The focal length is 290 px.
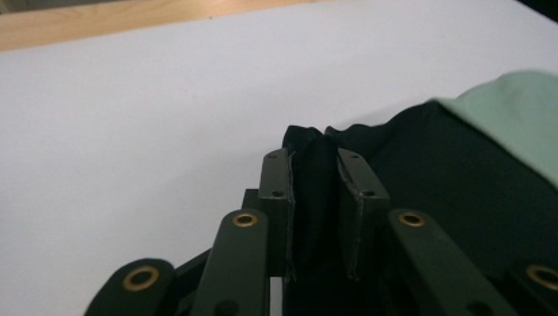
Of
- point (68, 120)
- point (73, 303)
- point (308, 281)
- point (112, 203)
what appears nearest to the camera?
point (308, 281)

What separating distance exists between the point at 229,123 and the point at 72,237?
10.7 centimetres

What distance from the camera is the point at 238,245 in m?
0.063

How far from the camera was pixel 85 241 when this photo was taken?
0.471 ft

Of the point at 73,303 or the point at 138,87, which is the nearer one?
the point at 73,303

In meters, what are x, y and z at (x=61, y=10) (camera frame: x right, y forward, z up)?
(-0.216, 0.290, 0.147)

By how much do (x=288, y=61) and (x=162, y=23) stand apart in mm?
145

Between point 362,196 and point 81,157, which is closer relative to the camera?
point 362,196

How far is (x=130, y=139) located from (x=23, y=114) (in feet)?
0.231

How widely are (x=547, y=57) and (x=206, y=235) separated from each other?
0.383 metres

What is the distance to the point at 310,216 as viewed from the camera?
3.96 inches

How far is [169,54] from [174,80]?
0.033m

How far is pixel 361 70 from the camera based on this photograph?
0.827 feet

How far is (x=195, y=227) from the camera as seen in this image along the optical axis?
0.504 feet

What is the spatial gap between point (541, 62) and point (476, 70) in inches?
3.41

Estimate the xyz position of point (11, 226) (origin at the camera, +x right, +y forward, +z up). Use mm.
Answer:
(-131, 144, -33)

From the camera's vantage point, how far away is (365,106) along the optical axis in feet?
0.740

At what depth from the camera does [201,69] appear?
0.755 feet

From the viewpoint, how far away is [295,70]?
24.2cm

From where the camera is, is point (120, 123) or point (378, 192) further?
point (120, 123)

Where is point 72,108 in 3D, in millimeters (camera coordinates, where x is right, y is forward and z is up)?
(-136, 192, 32)

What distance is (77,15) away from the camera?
288 millimetres

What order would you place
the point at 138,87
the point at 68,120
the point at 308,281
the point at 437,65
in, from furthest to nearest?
the point at 437,65, the point at 138,87, the point at 68,120, the point at 308,281
